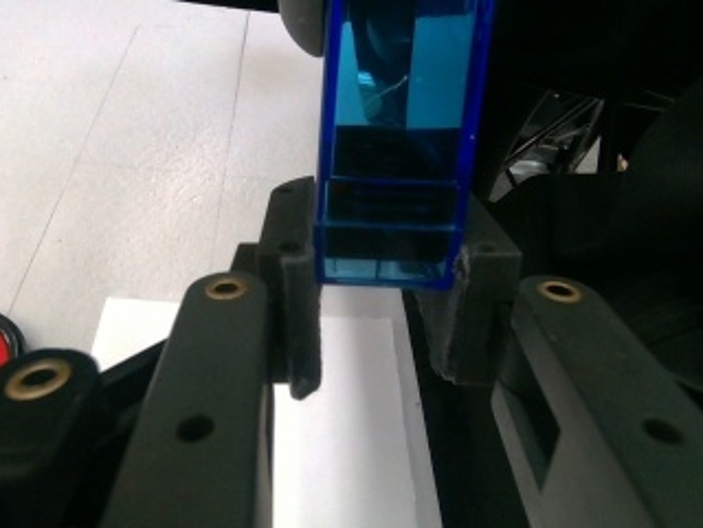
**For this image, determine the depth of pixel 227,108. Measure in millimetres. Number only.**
357

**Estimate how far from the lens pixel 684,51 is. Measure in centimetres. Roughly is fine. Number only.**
33

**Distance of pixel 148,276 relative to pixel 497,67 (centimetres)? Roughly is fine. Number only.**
29

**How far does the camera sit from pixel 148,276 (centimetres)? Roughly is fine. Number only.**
25

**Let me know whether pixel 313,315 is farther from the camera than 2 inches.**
yes

